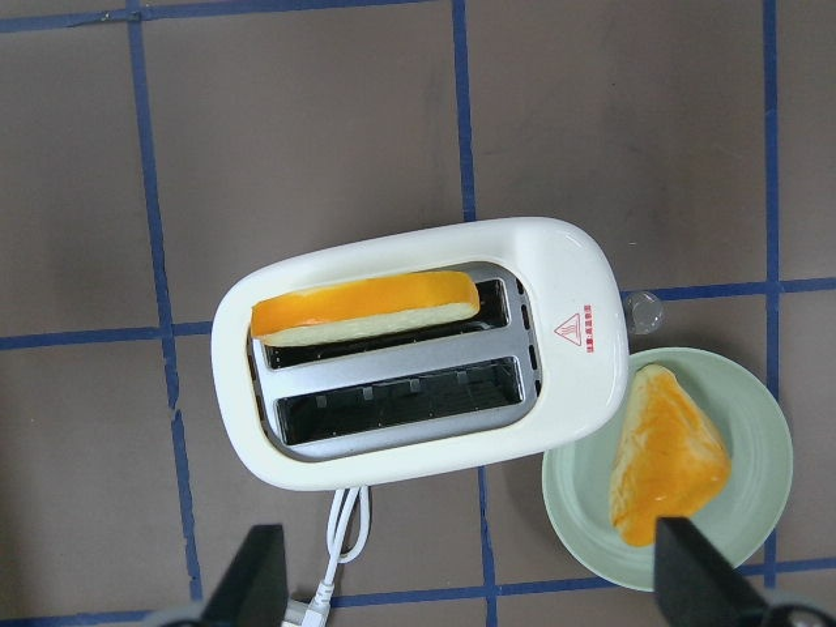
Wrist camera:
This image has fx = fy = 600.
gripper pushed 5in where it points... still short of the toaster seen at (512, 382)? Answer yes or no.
yes
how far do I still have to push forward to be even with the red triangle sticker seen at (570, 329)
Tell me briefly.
That'd be 6in.
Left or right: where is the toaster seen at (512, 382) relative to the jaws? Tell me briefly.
Hmm, right.
